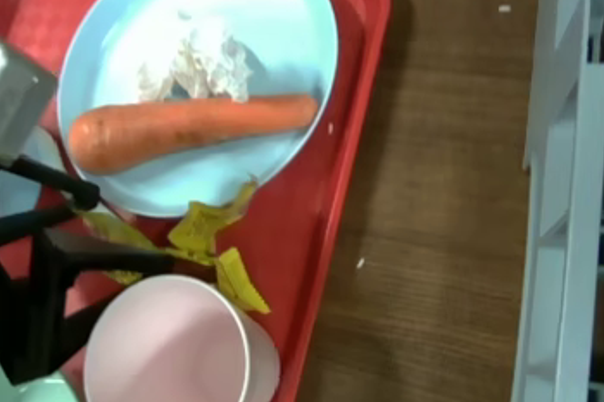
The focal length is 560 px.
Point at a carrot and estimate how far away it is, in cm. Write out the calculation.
Location: (128, 133)
Opposite edges: (69, 147), (312, 98)
Size in pixels = sqrt((312 - 69)^2 + (147 - 98)^2) = 248 px
Actual size ≈ 14.4 cm
Distance = focal length * actual size / size in pixels = 560 * 14.4 / 248 = 32.5 cm
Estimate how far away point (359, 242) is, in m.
0.307
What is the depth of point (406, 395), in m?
0.282
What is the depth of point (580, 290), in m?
0.176
